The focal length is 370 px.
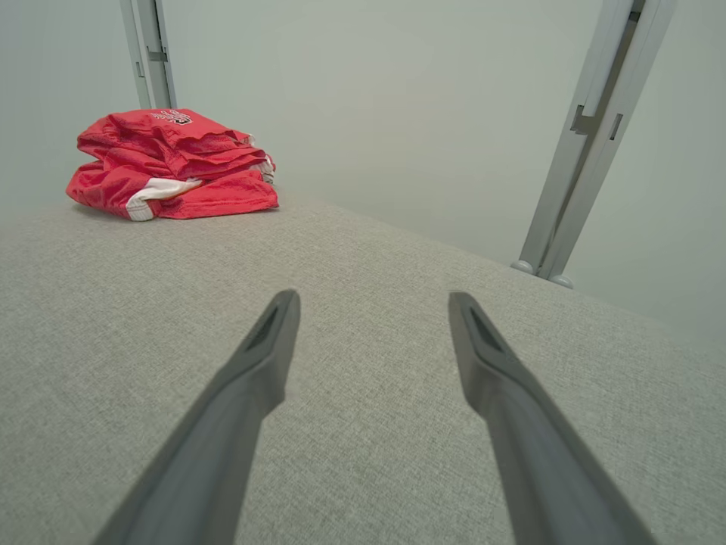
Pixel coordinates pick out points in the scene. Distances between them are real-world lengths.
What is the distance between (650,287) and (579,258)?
10.7 cm

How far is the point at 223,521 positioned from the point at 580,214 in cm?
65.7

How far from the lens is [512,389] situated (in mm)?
74

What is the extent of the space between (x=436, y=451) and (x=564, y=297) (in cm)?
22.2

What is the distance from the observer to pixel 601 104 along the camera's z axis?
1.718 ft

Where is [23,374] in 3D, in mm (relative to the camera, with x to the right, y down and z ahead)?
(-214, 64, 227)

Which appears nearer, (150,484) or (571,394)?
(150,484)

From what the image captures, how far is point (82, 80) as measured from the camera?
0.840 meters

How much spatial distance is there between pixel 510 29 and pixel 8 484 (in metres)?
0.704

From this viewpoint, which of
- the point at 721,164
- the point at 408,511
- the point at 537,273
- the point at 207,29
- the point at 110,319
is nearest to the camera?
the point at 408,511

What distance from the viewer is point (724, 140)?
18.03 inches

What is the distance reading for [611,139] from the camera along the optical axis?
0.529m

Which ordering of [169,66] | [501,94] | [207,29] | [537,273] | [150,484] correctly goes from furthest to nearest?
[169,66], [207,29], [537,273], [501,94], [150,484]

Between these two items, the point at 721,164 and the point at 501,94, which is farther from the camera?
the point at 501,94

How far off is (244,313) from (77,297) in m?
0.136

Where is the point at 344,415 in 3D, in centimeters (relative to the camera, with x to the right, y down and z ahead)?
(-1.0, 8.1, 21.2)

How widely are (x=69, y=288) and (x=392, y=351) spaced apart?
0.867ft

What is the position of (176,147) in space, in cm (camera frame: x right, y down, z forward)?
(-21.4, -14.4, 42.4)

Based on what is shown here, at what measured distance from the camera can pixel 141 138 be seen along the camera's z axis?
42.6 cm

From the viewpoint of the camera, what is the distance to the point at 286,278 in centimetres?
32.1

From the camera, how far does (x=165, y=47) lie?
3.123ft

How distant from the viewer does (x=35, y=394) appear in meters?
0.216

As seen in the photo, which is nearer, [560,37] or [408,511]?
[408,511]
